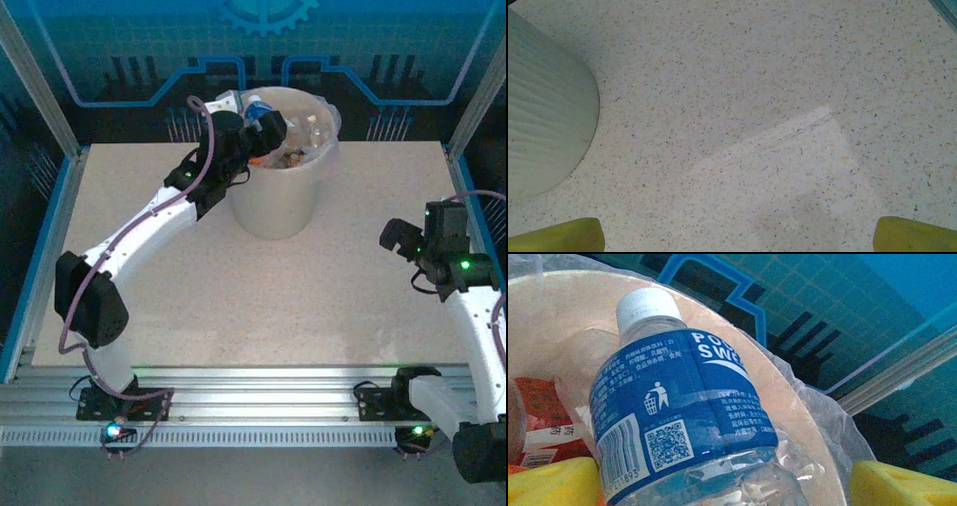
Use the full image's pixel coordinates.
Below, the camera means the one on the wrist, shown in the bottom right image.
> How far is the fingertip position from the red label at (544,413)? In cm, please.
Close to 14.4 cm.
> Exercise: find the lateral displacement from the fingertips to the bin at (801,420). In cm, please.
Best guess: 6.8 cm to the right.
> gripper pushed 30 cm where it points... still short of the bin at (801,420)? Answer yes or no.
No
